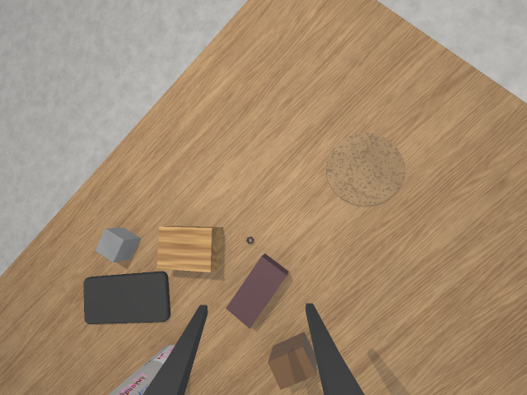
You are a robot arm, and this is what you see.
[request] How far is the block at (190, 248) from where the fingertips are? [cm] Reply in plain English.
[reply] From the end effector fingertips to the block at (190, 248) it is 19.6 cm.
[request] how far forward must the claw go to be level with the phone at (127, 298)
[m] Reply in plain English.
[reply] Looking down the gripper's axis, the fingertips are behind the phone at (127, 298) by 0.189 m.
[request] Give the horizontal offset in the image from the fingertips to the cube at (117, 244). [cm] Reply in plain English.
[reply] Measured left/right from the fingertips, the cube at (117, 244) sits 21.4 cm to the left.
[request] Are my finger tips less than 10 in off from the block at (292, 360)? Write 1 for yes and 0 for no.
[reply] 1
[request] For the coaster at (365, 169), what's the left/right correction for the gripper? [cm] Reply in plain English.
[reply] The left/right displacement of the coaster at (365, 169) relative to the tool tip is 14.3 cm to the right.
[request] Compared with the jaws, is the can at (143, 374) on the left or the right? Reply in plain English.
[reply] Measured against the claw, the can at (143, 374) lies left.
